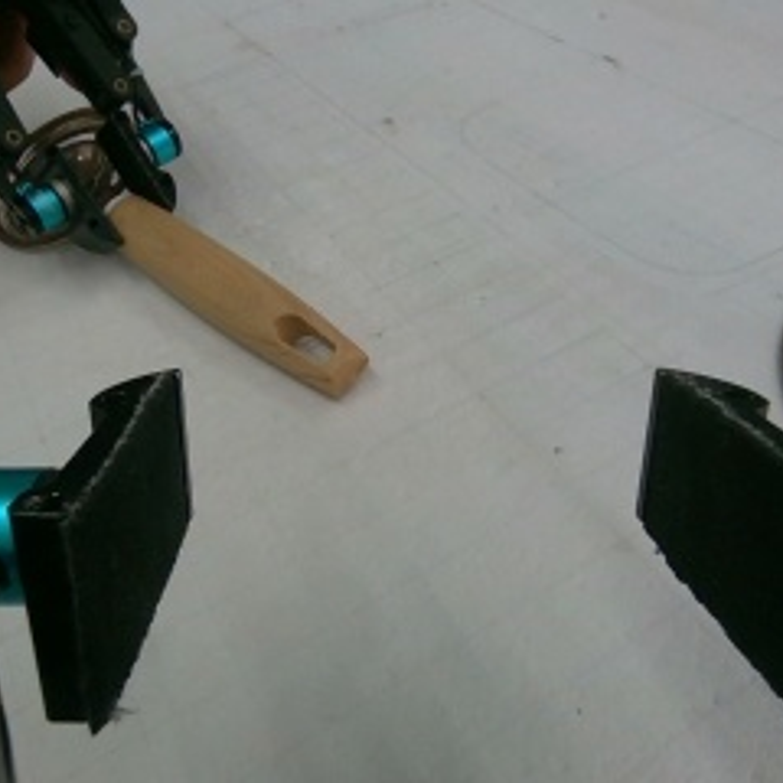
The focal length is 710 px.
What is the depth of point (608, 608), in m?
0.163
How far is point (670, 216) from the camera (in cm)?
26.0
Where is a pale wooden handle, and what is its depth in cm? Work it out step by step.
Pixel: (230, 301)
Endpoints: (212, 324), (254, 265)
Size in pixels = sqrt((254 - 212)^2 + (324 - 265)^2) = 72 px
Real size: about 2.3 cm
Depth = focal length * real size / size in pixels = 710 * 2.3 / 72 = 22.7 cm
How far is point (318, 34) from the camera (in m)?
0.402
